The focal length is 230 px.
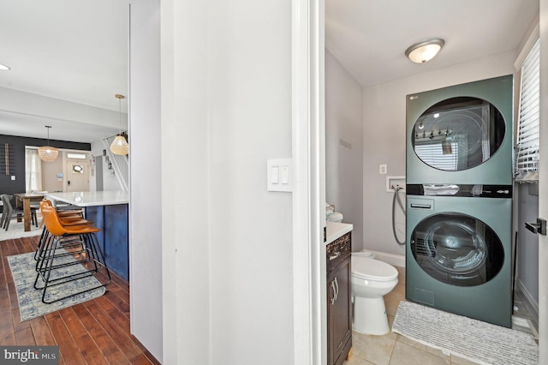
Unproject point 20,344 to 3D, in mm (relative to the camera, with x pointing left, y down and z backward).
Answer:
(1728, 1105, -1550)

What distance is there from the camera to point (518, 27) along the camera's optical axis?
1914 mm

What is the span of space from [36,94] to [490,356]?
21.5 feet

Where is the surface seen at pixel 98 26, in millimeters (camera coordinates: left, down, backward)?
(1793, -1593, -2320)

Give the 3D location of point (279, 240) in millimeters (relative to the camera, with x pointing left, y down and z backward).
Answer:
(-22, 233, -916)

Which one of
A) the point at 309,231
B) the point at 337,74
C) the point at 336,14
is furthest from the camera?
the point at 337,74

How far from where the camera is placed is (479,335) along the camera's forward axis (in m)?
1.63

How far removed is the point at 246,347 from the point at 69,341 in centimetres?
145

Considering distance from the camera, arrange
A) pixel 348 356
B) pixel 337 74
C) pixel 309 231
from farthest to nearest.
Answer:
pixel 337 74 → pixel 348 356 → pixel 309 231

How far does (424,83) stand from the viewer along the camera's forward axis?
107 inches

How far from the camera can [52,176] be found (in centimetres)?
846

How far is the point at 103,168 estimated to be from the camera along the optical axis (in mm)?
8000

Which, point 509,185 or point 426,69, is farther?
point 426,69

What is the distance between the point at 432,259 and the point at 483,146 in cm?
97

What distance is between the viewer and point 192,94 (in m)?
1.07

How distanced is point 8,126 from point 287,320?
843 centimetres

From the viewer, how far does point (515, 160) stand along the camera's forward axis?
1.97 metres

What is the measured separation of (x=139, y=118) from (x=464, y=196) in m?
2.46

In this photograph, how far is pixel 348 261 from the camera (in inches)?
54.1

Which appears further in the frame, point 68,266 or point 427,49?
point 68,266

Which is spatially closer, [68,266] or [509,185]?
[509,185]

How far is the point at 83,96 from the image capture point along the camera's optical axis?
412 centimetres

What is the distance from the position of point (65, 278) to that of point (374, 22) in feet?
12.8
